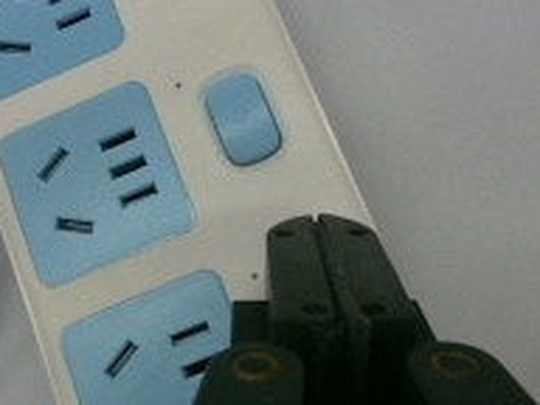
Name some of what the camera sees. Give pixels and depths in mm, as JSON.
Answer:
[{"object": "strip", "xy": [94, 127], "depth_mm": 128}]

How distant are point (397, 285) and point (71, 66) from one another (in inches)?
3.42

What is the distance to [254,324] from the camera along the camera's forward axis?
0.085 m

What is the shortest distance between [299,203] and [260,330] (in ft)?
0.136

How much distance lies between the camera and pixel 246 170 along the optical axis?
123 millimetres

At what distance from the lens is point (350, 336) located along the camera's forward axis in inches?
2.98

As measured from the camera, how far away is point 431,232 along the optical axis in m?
0.147

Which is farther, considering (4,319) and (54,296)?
(4,319)

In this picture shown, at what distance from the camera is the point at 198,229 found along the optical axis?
0.121 m

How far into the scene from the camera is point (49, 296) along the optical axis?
12.1 centimetres

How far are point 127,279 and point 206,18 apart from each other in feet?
0.187

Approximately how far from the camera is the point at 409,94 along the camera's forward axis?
0.507 ft

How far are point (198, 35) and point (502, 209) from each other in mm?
81

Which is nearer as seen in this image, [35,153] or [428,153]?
[35,153]

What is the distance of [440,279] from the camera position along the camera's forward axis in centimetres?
14.4

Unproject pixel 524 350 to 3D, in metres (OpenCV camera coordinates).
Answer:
(0.059, 0.034, 0.139)

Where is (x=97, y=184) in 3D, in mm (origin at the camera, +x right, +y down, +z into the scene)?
(-35, -4, 125)
